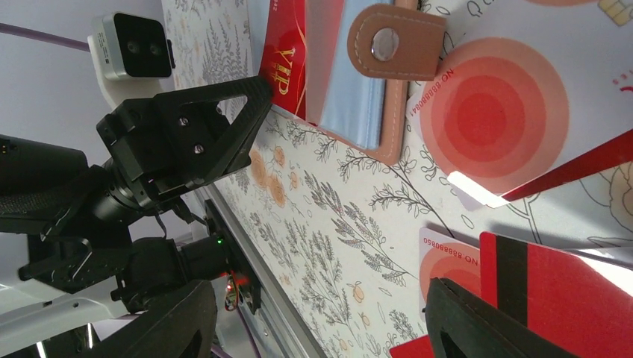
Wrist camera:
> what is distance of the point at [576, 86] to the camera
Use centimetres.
9.0 cm
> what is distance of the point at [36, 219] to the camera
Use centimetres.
24.3 cm
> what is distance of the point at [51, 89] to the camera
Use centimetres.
51.0 cm
